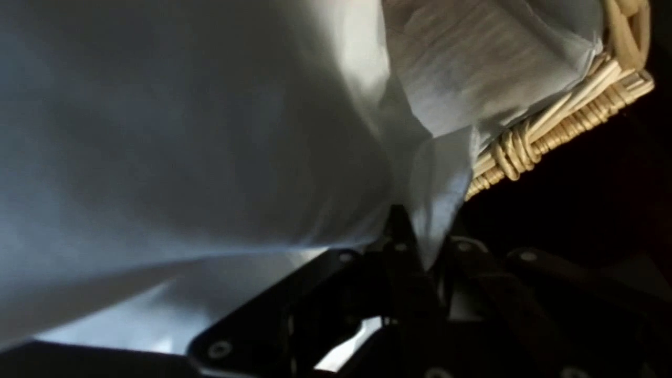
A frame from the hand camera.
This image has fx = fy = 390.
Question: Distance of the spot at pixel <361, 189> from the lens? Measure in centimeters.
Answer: Around 18.4 centimeters.

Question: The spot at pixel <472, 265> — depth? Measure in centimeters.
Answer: The spot at pixel <472, 265> sits about 11.5 centimeters away.

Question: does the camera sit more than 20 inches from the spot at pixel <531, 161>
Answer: No.

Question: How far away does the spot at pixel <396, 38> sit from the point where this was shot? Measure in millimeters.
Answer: Maybe 341 millimeters.

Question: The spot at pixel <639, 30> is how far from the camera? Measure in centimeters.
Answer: Estimated at 21.7 centimeters.

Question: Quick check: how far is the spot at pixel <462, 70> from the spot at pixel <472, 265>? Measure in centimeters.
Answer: Estimated: 23.2 centimeters.

